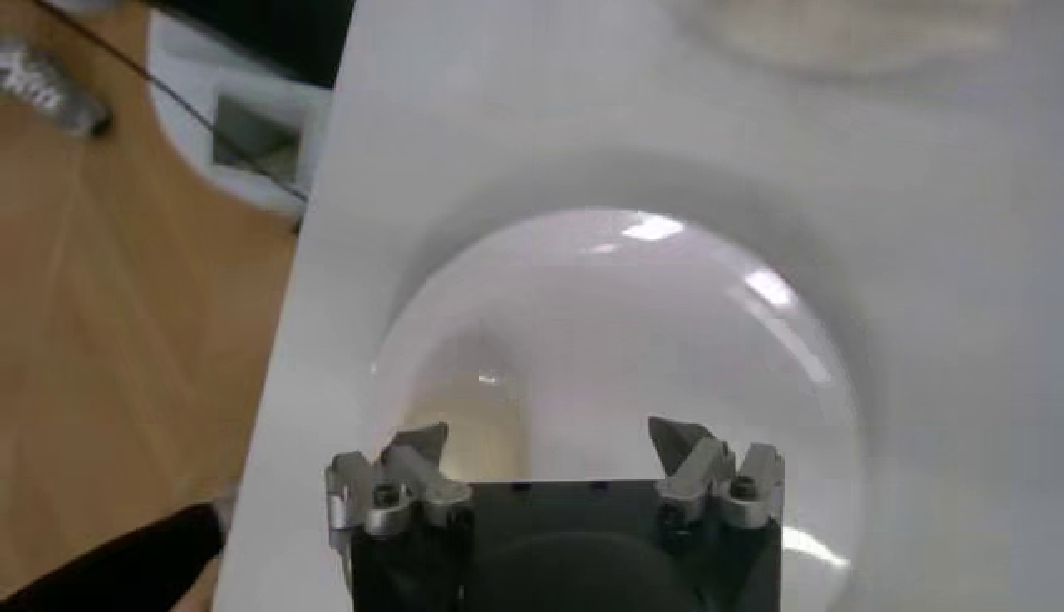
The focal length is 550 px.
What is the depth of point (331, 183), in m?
0.390
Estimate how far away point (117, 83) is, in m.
1.241
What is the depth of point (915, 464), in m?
0.350
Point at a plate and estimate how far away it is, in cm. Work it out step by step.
Pixel: (665, 333)
Endpoints: (415, 295), (860, 464)
Span in the image = √((860 − 415)² + (464 − 295)²) = 476 px
True span ≈ 30.2 cm
Distance = focal length × true span / span in the image = 550 × 30.2 / 476 = 34.9 cm
